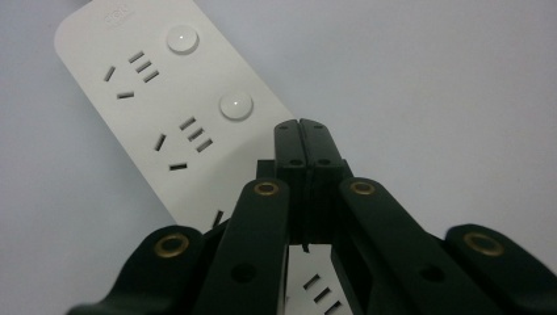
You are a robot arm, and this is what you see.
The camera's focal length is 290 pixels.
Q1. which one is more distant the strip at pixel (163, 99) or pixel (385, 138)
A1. Pixel (385, 138), I'd say.

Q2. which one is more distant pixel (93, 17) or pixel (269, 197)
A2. Pixel (93, 17), I'd say.

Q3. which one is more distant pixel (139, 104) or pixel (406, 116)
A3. Pixel (406, 116), I'd say.

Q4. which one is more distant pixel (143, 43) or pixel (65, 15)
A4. Pixel (65, 15), I'd say.

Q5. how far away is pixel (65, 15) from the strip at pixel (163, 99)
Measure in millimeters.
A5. It comes to 111 millimetres.

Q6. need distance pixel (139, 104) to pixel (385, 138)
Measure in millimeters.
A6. About 127 millimetres, straight-line.

